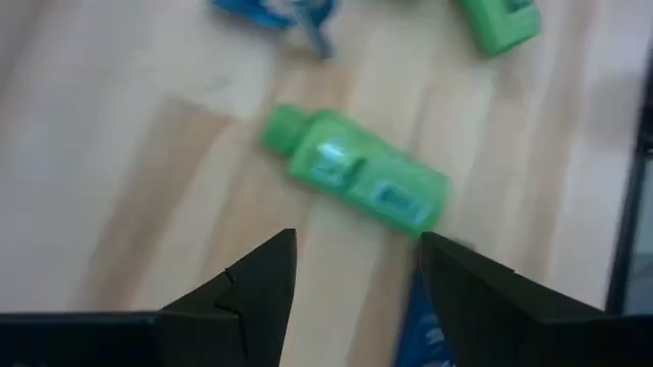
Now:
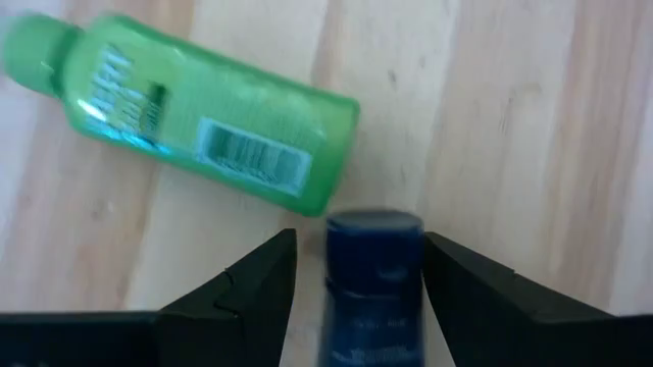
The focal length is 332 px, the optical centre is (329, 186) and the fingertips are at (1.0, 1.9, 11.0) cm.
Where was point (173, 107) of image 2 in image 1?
[368, 174]
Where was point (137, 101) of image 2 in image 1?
[345, 167]
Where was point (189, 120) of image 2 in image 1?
[373, 180]
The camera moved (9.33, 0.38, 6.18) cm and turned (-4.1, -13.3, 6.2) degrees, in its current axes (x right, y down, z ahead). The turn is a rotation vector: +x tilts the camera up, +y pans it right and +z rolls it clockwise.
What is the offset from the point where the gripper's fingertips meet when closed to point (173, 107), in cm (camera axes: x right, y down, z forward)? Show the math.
Same point in image 1: (368, 174)
Lens distortion: small
Without the rotation = (368, 174) rotated by (4.1, 13.3, -6.2) degrees = (447, 140)
Parallax in x = 447 − 173 = 274 px
Pixels from centre = 447 − 329 = 118 px
Depth = (focal length × move right − pixels from centre × move ahead) ÷ parallax = (332 × 9.33 − 118 × 6.18) ÷ 274 = (3097.56 − 729.24) ÷ 274 = 2368.32 ÷ 274 = 8.6 cm
Right of the camera = (x − centre x) × depth ÷ focal length = (173 − 329) × 8.6 ÷ 332 = -4.0 cm
Down from the camera = (y − centre y) × depth ÷ focal length = (107 − 186) × 8.6 ÷ 332 = -2.0 cm
From the fingertips = (right, down, depth) − fingertips = (-4.0, -2.0, 8.6) − (1.0, 1.9, 11.0) = (-5.0, -3.9, -2.4) cm
Is that point where the fingertips would close? no
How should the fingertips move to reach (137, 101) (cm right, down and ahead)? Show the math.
Same point in image 1: (345, 167)
Lens distortion: small
Without the rotation = (345, 167) rotated by (4.1, 13.3, -6.2) degrees = (421, 136)
Parallax in x = 421 − 137 = 284 px
Pixels from centre = 421 − 329 = 92 px
Depth = (focal length × move right − pixels from centre × move ahead) ÷ parallax = (332 × 9.33 − 92 × 6.18) ÷ 284 = (3097.56 − 568.56) ÷ 284 = 2529 ÷ 284 = 8.9 cm
Right of the camera = (x − centre x) × depth ÷ focal length = (137 − 329) × 8.9 ÷ 332 = -5.1 cm
Down from the camera = (y − centre y) × depth ÷ focal length = (101 − 186) × 8.9 ÷ 332 = -2.3 cm
From the fingertips = (right, down, depth) − fingertips = (-5.1, -2.3, 8.9) − (1.0, 1.9, 11.0) = (-6.1, -4.2, -2.1) cm
Is that point where the fingertips would close? no
